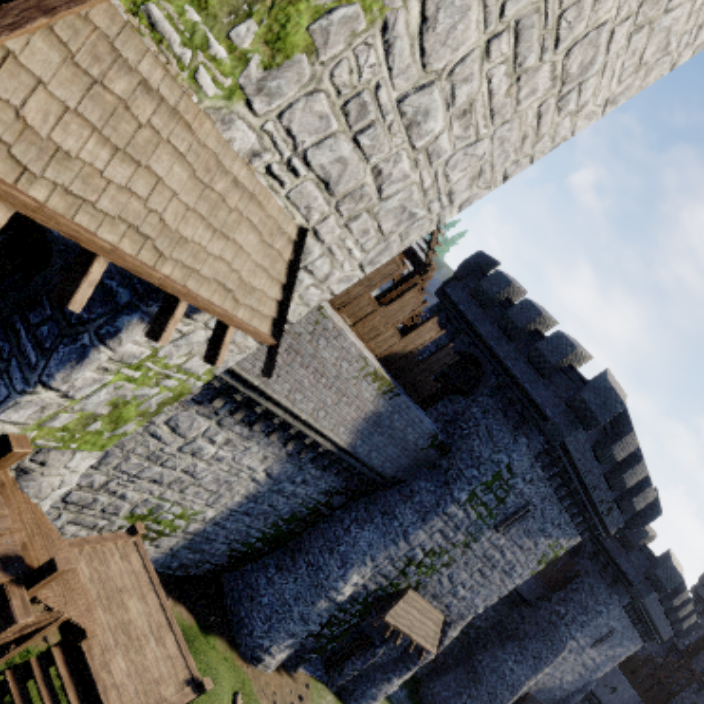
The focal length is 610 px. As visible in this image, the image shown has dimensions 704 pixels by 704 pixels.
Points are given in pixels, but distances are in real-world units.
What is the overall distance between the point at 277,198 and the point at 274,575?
20342 mm

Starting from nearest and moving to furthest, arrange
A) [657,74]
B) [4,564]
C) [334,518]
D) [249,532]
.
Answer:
[4,564] < [657,74] < [249,532] < [334,518]

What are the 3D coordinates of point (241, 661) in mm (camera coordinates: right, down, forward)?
(-3791, 11038, 24171)

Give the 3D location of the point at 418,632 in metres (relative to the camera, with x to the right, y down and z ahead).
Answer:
(3.08, 12.02, 27.86)

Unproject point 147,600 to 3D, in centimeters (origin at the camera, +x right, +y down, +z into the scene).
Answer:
(-458, 558, 1539)

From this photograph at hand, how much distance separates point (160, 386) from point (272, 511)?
1388 centimetres

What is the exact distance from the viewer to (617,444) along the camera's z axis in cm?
2382

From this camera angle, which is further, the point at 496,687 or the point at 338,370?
the point at 496,687

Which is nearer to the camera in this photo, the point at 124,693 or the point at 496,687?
the point at 124,693

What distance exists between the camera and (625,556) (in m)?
37.7

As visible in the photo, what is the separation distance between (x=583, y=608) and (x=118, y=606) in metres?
32.0

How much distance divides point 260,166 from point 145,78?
1882 millimetres

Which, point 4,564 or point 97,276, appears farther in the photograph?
point 4,564

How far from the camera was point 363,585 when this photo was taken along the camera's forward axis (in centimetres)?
2536

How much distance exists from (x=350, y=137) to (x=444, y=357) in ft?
46.7

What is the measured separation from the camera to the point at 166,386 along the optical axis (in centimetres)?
996

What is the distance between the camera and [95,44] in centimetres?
417

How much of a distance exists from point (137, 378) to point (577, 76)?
774cm

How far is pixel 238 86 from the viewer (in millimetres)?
5317

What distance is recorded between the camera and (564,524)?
2844 cm

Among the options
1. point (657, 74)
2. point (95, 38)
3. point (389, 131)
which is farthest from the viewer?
point (657, 74)

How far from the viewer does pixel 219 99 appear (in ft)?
17.6

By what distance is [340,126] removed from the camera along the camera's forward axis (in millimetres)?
6496
